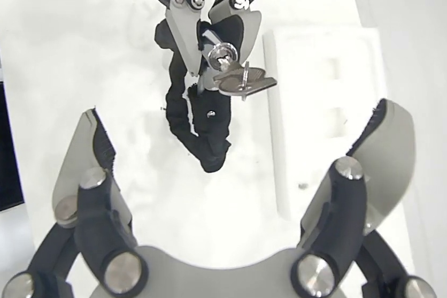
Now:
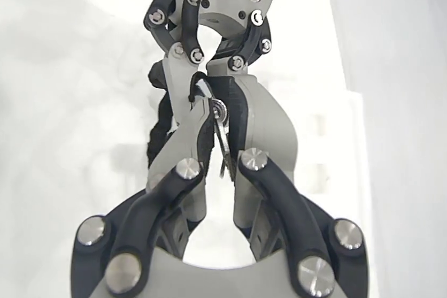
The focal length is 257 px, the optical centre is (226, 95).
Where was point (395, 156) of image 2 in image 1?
[422, 93]
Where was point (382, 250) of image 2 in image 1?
[412, 186]
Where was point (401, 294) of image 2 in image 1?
[434, 226]
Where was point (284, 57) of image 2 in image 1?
[290, 2]
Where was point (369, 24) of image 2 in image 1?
out of view
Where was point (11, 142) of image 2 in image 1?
[38, 123]
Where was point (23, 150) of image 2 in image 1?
[50, 129]
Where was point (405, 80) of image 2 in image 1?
[429, 11]
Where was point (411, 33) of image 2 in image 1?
out of view
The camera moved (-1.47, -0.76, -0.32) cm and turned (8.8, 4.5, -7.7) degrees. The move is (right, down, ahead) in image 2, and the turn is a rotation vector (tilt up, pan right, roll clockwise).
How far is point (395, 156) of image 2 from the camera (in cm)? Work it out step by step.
In image 1: (422, 93)
Lens distortion: too large to triangulate
Depth ≈ 133.6 cm
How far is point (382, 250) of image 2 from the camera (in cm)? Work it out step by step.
In image 1: (412, 186)
Lens distortion: too large to triangulate
Depth ≈ 118.3 cm
